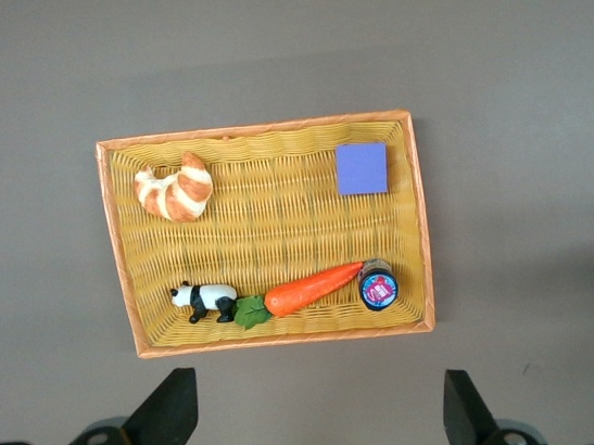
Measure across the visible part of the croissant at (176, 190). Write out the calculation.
Actual span ≈ 9.6 cm
Edges: (141, 204), (210, 178)
Span in the image = sqrt((210 - 141)^2 + (204 - 178)^2) = 74 px
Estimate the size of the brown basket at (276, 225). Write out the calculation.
Actual span ≈ 39.4 cm
Edges: (114, 252), (425, 218)
Span in the image = sqrt((425 - 114)^2 + (252 - 218)^2) = 313 px
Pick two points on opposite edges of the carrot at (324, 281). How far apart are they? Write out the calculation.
Actual span ≈ 13.9 cm
Edges: (266, 307), (362, 266)
Span in the image = sqrt((362 - 266)^2 + (307 - 266)^2) = 104 px
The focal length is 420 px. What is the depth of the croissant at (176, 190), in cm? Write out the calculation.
Depth = focal length * actual span / span in the image = 420 * 9.6 / 74 = 54.5 cm
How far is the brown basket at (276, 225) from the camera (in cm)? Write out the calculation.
Depth = focal length * actual span / span in the image = 420 * 39.4 / 313 = 52.9 cm
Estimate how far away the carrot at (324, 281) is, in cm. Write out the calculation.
Depth = focal length * actual span / span in the image = 420 * 13.9 / 104 = 56.1 cm
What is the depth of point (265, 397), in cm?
62.2
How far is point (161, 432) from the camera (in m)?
0.123
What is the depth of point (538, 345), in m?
0.615
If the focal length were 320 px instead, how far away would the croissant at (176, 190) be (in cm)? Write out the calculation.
Depth = focal length * actual span / span in the image = 320 * 9.6 / 74 = 41.5 cm
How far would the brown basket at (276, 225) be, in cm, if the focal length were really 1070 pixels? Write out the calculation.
Depth = focal length * actual span / span in the image = 1070 * 39.4 / 313 = 134.7 cm
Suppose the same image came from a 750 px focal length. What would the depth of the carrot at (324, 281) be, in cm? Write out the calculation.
Depth = focal length * actual span / span in the image = 750 * 13.9 / 104 = 100.2 cm
